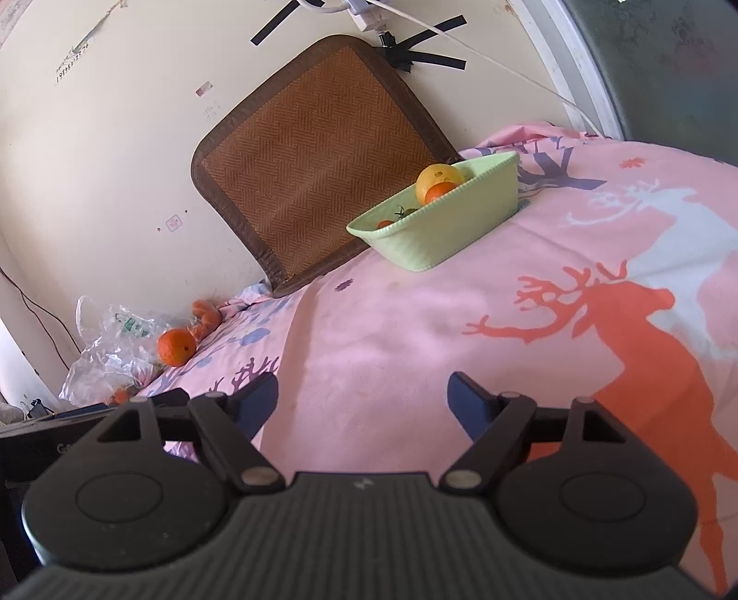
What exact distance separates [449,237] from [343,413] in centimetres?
17.8

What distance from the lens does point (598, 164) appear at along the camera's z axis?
0.944ft

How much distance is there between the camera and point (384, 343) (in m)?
0.243

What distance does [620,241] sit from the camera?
0.587 feet

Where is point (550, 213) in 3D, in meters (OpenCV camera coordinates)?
(0.168, -0.073, 0.264)

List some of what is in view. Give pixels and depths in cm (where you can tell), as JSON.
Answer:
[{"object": "loose orange", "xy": [176, 347], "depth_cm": 49.2}, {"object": "yellow fruit", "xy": [438, 178], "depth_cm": 38.0}, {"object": "brown woven cushion", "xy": [318, 157], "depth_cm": 53.3}, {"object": "clear plastic bag", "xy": [111, 356]}, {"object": "pale green basket", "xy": [429, 243], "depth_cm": 29.2}]

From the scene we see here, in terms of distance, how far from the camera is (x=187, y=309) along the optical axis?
67.4 cm

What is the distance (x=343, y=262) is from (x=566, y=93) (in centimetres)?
50.6

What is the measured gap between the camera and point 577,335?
0.149 m

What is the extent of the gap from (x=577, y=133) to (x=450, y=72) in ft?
0.779

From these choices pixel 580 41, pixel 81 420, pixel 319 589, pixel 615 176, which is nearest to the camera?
pixel 319 589

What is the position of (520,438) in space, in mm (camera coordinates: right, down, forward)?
(38, 34, 71)

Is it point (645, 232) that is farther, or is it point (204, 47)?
point (204, 47)

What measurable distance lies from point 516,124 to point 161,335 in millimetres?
733

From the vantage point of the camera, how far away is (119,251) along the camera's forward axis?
619mm

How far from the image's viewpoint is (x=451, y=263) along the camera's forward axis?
0.290 meters

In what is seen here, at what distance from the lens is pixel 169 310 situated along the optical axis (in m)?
0.676

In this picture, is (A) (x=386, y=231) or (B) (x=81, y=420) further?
(A) (x=386, y=231)
